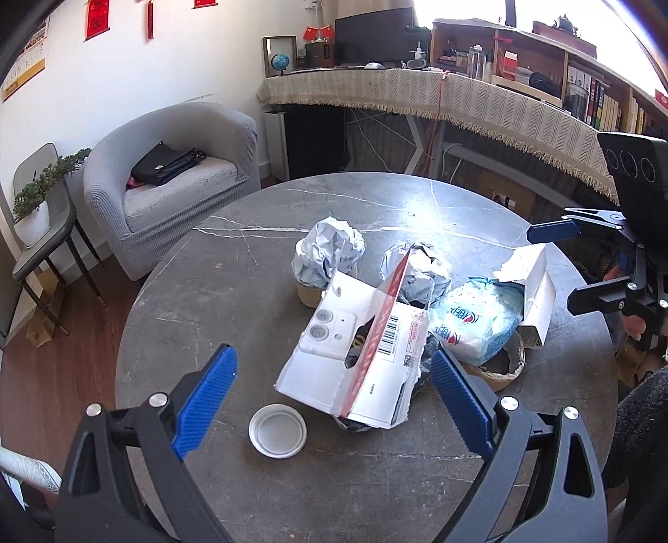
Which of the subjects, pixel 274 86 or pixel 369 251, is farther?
pixel 274 86

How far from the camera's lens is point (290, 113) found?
1224mm

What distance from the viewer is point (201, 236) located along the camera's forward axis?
25.9 centimetres

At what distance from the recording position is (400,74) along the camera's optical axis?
0.681 metres

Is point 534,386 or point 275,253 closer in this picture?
point 534,386

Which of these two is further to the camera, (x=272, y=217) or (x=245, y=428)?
(x=272, y=217)

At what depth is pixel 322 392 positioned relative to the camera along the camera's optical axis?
0.113 meters

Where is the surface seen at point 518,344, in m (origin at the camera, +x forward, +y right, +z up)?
(0.135, 0.125, -0.046)

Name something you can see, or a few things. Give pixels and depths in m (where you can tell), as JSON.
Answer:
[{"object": "round grey stone table", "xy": [217, 293], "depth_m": 0.200}, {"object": "potted plant", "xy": [34, 209]}, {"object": "long cloth-covered desk", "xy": [459, 96], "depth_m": 0.584}, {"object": "brown tape roll", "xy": [501, 368]}, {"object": "blue tissue pack", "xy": [476, 322], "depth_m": 0.132}, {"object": "grey armchair", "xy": [175, 184], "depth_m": 0.792}]

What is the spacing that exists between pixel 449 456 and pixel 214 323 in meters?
0.182

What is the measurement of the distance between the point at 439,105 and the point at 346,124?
3.272 feet

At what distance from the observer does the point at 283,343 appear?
166 millimetres

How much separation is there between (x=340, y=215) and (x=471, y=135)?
38.85 inches

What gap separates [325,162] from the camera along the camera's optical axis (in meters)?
1.573

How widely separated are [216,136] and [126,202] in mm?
463

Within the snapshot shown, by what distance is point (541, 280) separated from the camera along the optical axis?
6.12 inches

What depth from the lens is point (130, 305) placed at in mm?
840

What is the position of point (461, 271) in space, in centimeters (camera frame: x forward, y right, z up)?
(21.2, 11.7, 0.5)
